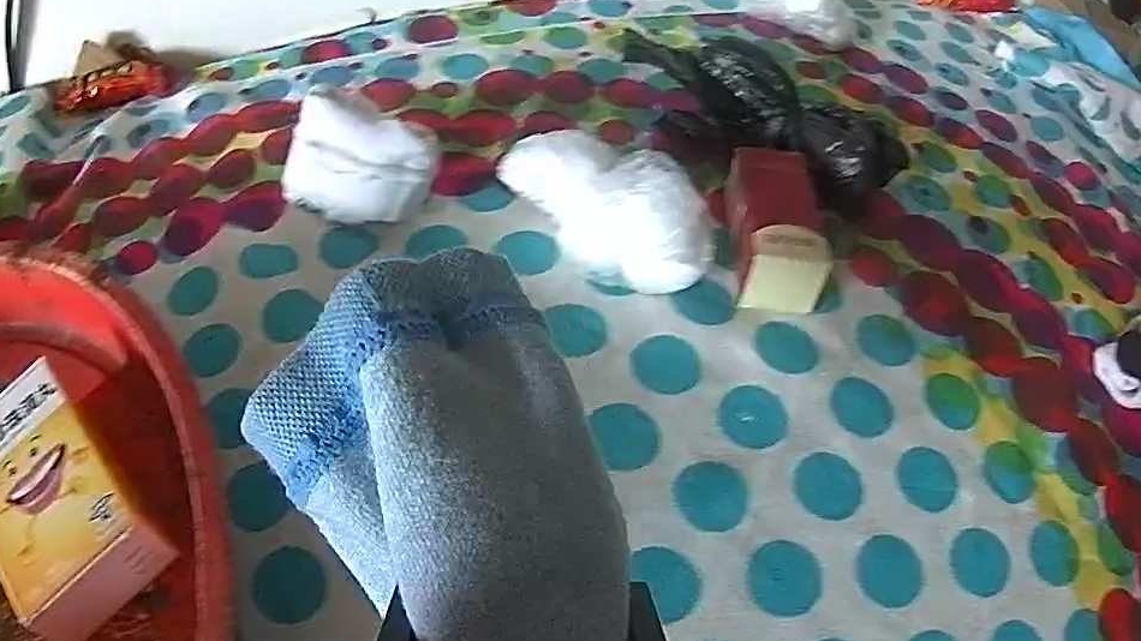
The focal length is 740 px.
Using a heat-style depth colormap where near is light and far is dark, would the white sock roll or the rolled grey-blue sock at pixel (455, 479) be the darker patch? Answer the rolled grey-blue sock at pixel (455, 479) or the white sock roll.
the white sock roll

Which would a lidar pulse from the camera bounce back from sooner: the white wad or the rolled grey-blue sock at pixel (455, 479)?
the rolled grey-blue sock

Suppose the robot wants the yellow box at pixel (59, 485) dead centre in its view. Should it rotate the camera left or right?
left

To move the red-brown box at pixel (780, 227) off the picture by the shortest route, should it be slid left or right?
right

